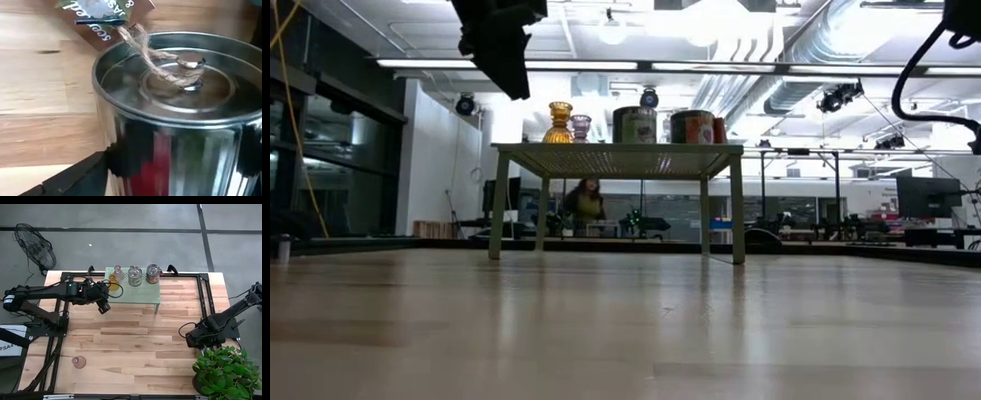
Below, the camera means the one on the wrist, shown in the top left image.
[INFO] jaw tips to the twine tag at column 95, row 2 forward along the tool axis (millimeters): 19
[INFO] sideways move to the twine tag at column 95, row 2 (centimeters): left by 4.0
